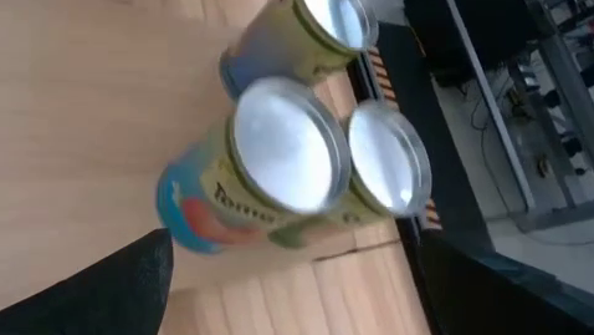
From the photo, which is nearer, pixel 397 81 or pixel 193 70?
pixel 193 70

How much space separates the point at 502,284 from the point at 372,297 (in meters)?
0.324

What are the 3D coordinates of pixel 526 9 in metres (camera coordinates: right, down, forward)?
(1.057, -0.731, 1.960)

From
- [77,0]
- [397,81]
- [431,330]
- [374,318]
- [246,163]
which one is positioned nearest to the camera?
[246,163]

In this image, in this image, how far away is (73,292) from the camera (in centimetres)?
6.6

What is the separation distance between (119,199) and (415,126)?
6.374 ft

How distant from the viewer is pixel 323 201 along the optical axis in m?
0.186

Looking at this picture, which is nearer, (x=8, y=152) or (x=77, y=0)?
(x=8, y=152)

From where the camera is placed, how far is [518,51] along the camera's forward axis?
2.064 metres

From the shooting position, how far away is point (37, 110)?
212 millimetres

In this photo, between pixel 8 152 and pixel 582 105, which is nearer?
pixel 8 152

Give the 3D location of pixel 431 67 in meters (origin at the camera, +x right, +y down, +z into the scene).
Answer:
(0.734, -0.545, 2.285)

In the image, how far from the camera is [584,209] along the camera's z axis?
7.689ft

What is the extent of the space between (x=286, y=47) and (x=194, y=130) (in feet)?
0.269

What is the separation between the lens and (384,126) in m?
0.237

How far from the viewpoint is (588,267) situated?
2.665 m

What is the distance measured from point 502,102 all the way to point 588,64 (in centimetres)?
59.4

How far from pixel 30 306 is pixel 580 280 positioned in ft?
10.201

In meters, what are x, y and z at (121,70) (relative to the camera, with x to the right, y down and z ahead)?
(-0.114, -0.063, 0.254)

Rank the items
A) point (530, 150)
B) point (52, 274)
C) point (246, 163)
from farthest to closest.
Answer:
point (530, 150), point (52, 274), point (246, 163)

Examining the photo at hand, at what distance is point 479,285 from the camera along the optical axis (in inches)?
3.36

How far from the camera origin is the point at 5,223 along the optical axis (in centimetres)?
18.3

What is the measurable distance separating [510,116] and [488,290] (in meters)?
2.833
